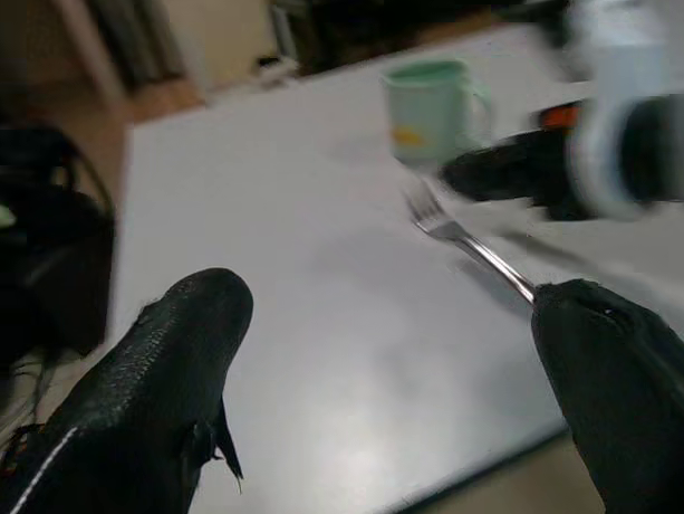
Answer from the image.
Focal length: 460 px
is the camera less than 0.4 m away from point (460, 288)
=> Yes
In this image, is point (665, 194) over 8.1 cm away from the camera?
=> Yes
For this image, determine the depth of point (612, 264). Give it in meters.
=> Roughly 0.289 m
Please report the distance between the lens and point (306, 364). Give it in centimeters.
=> Roughly 26.9 cm
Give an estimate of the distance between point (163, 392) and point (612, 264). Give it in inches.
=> Roughly 11.8 in
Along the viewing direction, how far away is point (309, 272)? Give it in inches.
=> Roughly 13.3 in
